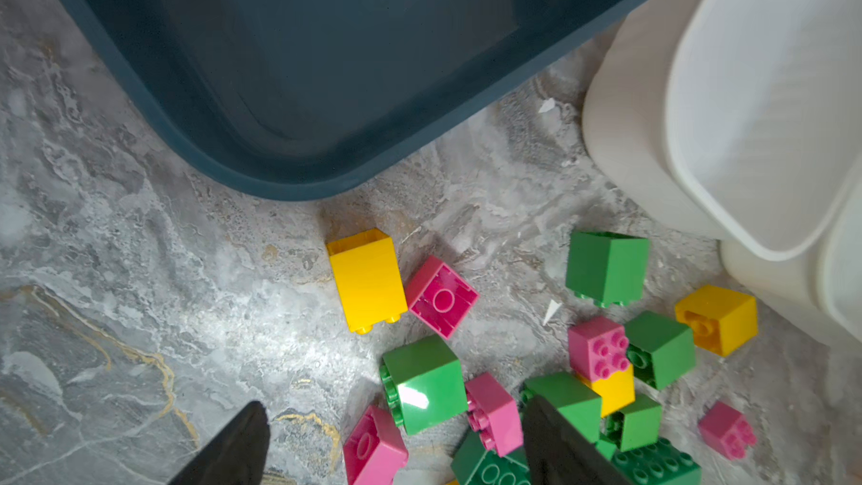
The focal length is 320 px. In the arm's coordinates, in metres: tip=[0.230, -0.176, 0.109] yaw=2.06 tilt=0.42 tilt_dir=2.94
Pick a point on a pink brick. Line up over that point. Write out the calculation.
Pink brick: pixel (494, 421)
Where the gripper would land: (352, 322)
Error right in the image: about 0.088 m
Error up in the image: about -0.072 m
Image right, in the arm's axes = (cos(yaw), sin(yaw)) = (cos(2.06), sin(2.06)) = (-0.470, 0.883)
Image up, in the arm's axes = (-sin(yaw), cos(yaw)) = (-0.883, -0.470)
Move = error right * image right + error up * image up = 0.088 * (-0.470, 0.883) + (-0.072) * (-0.883, -0.470) = (0.022, 0.112) m
Target = tip + move = (0.230, -0.176) + (0.022, 0.112) = (0.252, -0.064) m
Length of the move = sqrt(0.022^2 + 0.112^2) = 0.114 m
Lined up already (within 0.02 m)? 0.114 >= 0.02, so no
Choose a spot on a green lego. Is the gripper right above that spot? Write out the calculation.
Green lego: pixel (421, 369)
Where the gripper would land: (352, 322)
Error right in the image: about 0.040 m
Error up in the image: about -0.034 m
Image right, in the arm's axes = (cos(yaw), sin(yaw)) = (cos(2.06), sin(2.06)) = (-0.470, 0.883)
Image up, in the arm's axes = (-sin(yaw), cos(yaw)) = (-0.883, -0.470)
Move = error right * image right + error up * image up = 0.040 * (-0.470, 0.883) + (-0.034) * (-0.883, -0.470) = (0.011, 0.051) m
Target = tip + move = (0.230, -0.176) + (0.011, 0.051) = (0.241, -0.125) m
Length of the move = sqrt(0.011^2 + 0.051^2) = 0.052 m
Lined up (within 0.02 m)? 0.052 >= 0.02, so no
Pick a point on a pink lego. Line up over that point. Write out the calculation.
Pink lego: pixel (377, 455)
Where the gripper would land: (352, 322)
Error right in the image: about 0.013 m
Error up in the image: about -0.075 m
Image right, in the arm's axes = (cos(yaw), sin(yaw)) = (cos(2.06), sin(2.06)) = (-0.470, 0.883)
Image up, in the arm's axes = (-sin(yaw), cos(yaw)) = (-0.883, -0.470)
Move = error right * image right + error up * image up = 0.013 * (-0.470, 0.883) + (-0.075) * (-0.883, -0.470) = (0.060, 0.047) m
Target = tip + move = (0.230, -0.176) + (0.060, 0.047) = (0.290, -0.129) m
Length of the move = sqrt(0.060^2 + 0.047^2) = 0.076 m
Lined up already (within 0.02 m)? 0.076 >= 0.02, so no
